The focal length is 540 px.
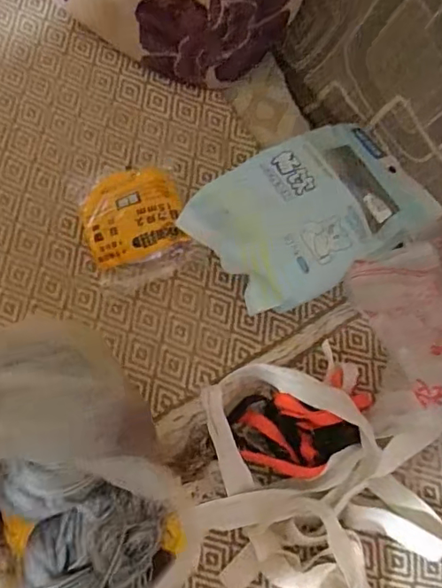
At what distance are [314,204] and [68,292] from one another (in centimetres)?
26.7

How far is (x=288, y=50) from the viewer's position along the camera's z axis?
24.55 inches

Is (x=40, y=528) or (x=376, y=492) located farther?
(x=376, y=492)

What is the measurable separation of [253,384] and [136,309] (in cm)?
14.4

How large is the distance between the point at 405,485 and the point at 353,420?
10.3 centimetres

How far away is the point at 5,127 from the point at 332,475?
502 millimetres

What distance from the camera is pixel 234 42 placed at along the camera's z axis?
1.861 feet

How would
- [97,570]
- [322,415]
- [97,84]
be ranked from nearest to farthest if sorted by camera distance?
[97,570] < [322,415] < [97,84]

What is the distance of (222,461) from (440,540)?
20.6 cm

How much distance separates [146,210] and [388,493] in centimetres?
36.3

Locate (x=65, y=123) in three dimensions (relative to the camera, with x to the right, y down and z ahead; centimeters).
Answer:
(-17.6, -19.3, 60.6)

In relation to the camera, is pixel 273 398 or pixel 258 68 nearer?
pixel 273 398

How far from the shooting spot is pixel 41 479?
35.0cm

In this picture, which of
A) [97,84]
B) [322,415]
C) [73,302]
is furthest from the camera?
[97,84]

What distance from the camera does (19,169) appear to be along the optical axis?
0.590m

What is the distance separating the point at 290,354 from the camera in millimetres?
544

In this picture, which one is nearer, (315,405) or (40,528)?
(40,528)

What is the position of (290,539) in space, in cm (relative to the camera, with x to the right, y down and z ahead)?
(6.3, 22.1, 48.5)

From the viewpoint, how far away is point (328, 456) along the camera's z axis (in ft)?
1.592

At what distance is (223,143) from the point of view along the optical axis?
60.9 centimetres

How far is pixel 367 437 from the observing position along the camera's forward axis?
0.477 meters

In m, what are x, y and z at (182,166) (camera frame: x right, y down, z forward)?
(-0.044, -0.142, 0.599)

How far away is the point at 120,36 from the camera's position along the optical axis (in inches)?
24.01
